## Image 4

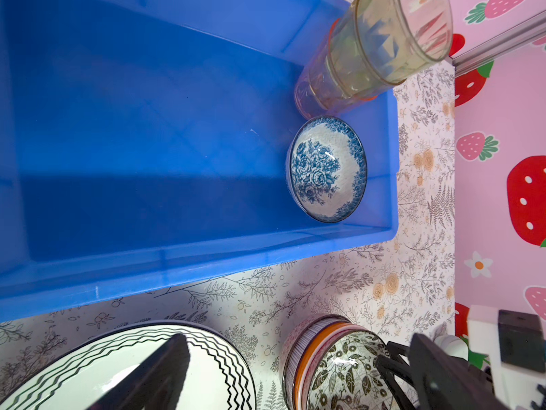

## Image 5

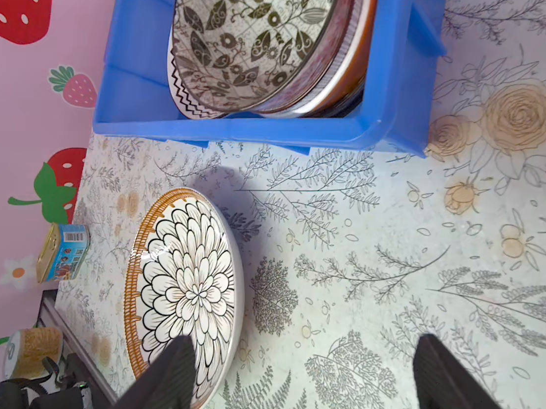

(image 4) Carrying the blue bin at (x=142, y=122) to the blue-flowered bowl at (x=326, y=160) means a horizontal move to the right in the frame.
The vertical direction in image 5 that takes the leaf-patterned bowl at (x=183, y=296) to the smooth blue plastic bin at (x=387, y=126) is up.
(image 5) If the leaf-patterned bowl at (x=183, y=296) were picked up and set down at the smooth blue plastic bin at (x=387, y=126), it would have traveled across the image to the right.
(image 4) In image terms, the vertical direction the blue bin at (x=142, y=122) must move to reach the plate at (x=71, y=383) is down.
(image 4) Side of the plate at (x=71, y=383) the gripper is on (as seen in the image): right
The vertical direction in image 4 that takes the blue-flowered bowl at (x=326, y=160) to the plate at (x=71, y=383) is down.
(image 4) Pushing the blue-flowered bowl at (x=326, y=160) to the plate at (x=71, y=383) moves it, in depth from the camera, closer
